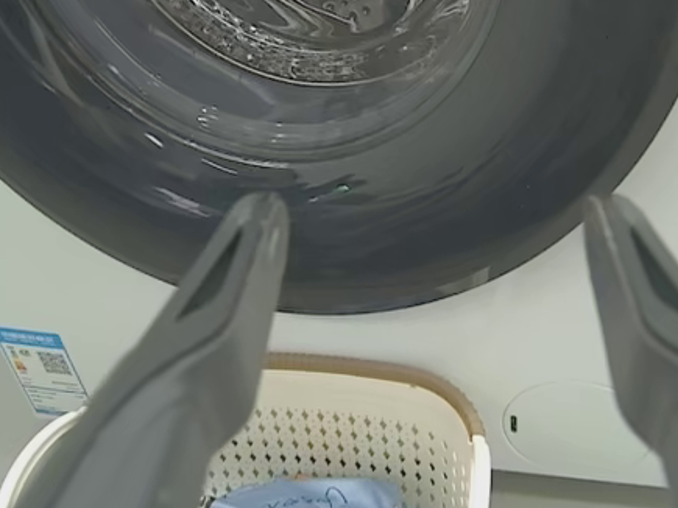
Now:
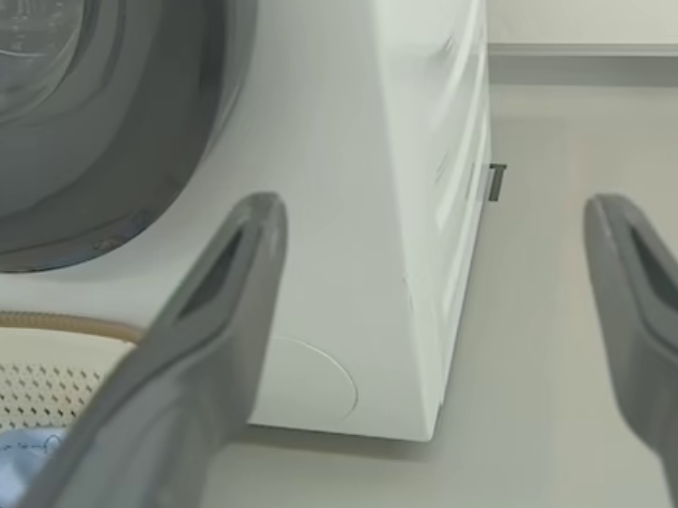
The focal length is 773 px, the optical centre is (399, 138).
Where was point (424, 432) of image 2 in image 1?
out of view
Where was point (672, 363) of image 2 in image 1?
on the gripper
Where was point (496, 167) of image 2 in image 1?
hidden
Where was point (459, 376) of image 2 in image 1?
out of view
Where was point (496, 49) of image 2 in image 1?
hidden
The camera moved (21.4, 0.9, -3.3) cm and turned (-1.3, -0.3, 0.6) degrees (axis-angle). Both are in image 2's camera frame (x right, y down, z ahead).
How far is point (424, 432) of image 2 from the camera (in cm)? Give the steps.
In image 1: out of view, so can't triangulate
Estimated depth ~ 58.3 cm
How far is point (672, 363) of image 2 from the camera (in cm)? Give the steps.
In image 1: it moves with the camera, so can't triangulate
Estimated depth ~ 7.8 cm
